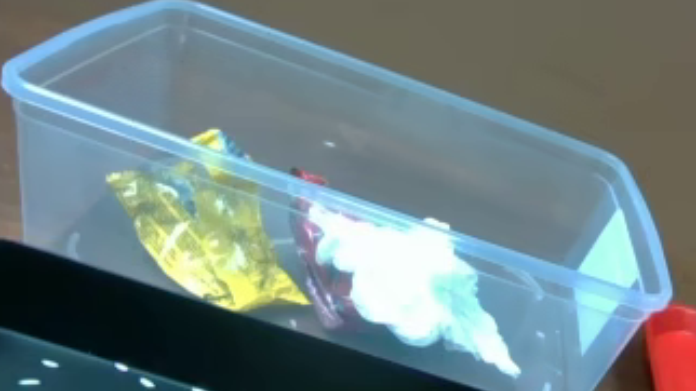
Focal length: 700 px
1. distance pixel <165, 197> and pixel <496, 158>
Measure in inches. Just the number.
9.0
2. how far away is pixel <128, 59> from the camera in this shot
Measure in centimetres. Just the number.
43.4
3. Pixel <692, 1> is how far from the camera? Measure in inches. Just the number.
20.4
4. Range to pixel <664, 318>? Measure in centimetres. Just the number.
46.5
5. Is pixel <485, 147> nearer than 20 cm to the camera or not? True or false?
False
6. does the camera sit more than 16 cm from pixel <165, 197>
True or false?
True
